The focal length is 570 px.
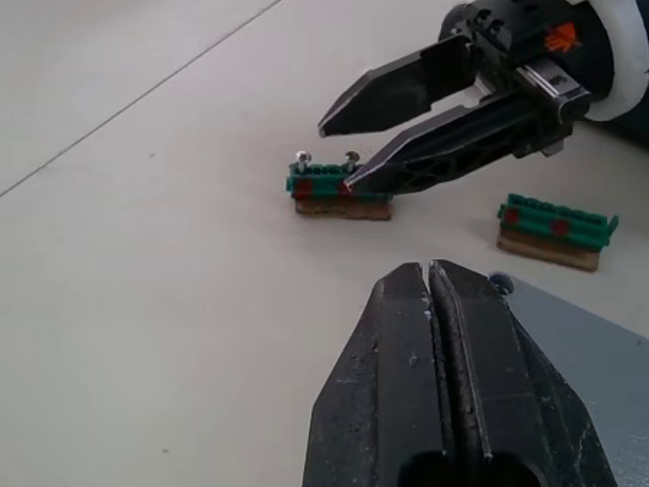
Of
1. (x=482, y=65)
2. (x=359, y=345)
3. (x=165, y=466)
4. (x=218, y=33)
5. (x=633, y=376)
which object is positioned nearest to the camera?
(x=359, y=345)

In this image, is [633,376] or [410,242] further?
[410,242]

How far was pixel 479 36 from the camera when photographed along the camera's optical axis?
0.723 feet

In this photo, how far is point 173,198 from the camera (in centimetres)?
25.4

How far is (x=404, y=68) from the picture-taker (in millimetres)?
238

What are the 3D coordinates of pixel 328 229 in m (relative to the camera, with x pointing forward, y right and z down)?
(0.244, 0.002, -0.006)

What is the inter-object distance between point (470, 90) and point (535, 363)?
0.733ft

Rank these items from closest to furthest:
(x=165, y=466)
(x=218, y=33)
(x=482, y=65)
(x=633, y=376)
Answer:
1. (x=633, y=376)
2. (x=165, y=466)
3. (x=482, y=65)
4. (x=218, y=33)

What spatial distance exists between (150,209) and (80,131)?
69 millimetres

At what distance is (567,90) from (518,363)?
6.11 inches

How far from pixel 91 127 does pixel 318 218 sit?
0.13 metres

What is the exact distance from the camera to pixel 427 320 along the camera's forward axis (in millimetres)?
73

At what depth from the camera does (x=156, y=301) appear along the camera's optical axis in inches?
8.60

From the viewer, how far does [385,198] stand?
0.25 m

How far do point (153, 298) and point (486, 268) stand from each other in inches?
5.29

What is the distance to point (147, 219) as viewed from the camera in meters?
0.24

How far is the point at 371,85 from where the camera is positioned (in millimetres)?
240

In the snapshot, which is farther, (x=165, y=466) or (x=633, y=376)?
(x=165, y=466)

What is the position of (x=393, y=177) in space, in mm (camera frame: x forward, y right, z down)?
(222, 27, -26)

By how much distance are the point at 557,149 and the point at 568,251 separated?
45mm

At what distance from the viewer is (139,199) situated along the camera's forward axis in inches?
9.97

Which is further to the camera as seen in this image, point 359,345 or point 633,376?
point 633,376

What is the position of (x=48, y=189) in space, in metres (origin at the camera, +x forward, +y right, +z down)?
(0.257, -0.121, -0.024)
